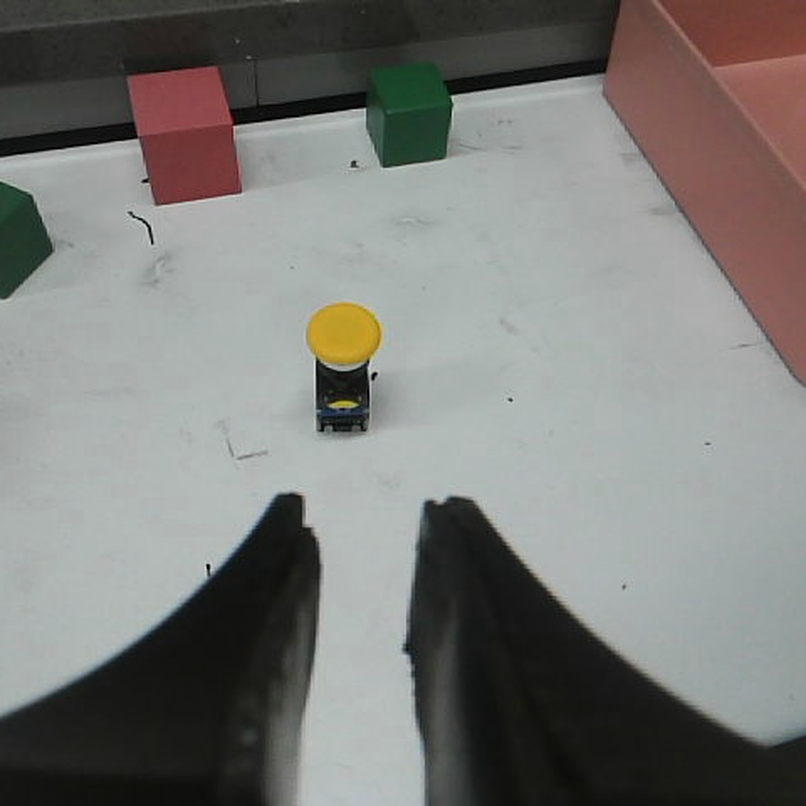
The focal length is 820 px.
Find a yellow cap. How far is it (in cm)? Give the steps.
Location: (343, 334)
Edges: (308, 333), (380, 333)
Apparent size = 380 − 308 = 72 px
Real size ≈ 3.6 cm
Distance from the camera = focal length × real size / apparent size = 820 × 3.6 / 72 = 41.0 cm
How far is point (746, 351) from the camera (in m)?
0.51
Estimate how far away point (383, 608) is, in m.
0.40
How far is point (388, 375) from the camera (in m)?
0.48
